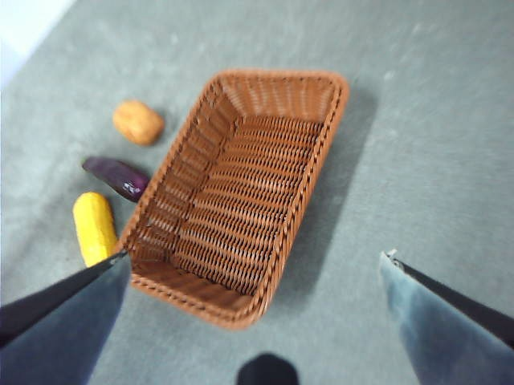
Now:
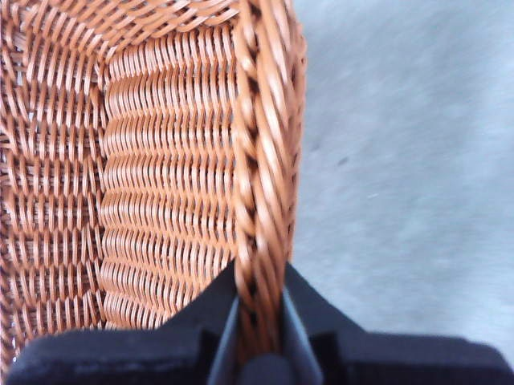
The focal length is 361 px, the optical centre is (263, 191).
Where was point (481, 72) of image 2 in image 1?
[350, 176]
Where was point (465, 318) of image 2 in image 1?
[366, 338]
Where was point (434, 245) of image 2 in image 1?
[338, 288]
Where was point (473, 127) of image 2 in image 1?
[350, 208]
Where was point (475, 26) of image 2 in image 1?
[342, 151]
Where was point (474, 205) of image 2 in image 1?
[358, 257]
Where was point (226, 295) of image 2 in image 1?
on the gripper
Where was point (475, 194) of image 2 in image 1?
[358, 249]
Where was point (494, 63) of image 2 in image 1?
[356, 170]
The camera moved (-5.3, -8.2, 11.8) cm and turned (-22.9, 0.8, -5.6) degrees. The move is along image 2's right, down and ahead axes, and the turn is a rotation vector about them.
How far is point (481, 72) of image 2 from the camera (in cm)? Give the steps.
Match in image 1: (350, 176)
Lens distortion: small
Without the rotation = (350, 176) rotated by (22.9, -0.8, 5.6) degrees = (362, 31)
Disparity in x = 362 - 481 = -119 px
Pixels from centre = 362 - 263 = 99 px
Depth = (focal length × move right - pixels from centre × move ahead) / disparity = (361 × (-5.3) - 99 × 11.8) / (-119) = (-1913.3 - 1168.2) / (-119) = -3081.5 / (-119) = 25.9 cm
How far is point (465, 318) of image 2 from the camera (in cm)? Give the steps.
Match in image 1: (366, 338)
Lens distortion: small
Without the rotation = (366, 338) rotated by (22.9, -0.8, 5.6) degrees = (346, 194)
Disparity in y = 194 - 318 = -124 px
Pixels from centre = 194 - 191 = 3 px
Depth = (focal length × move down - pixels from centre × move ahead) / disparity = (361 × (-8.2) - 3 × 11.8) / (-124) = (-2960.2 - 35.4) / (-124) = -2995.6 / (-124) = 24.2 cm
